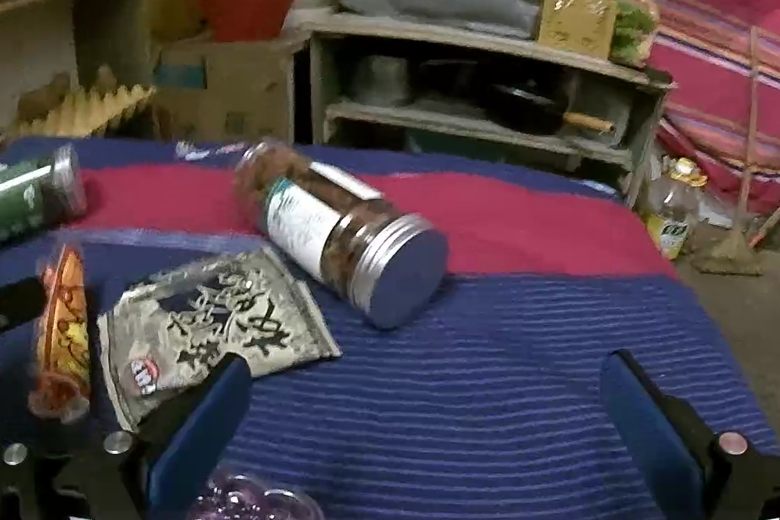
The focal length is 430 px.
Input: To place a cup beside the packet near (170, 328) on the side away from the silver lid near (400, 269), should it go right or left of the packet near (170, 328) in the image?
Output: left
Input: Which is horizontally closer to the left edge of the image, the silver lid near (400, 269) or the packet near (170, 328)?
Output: the packet
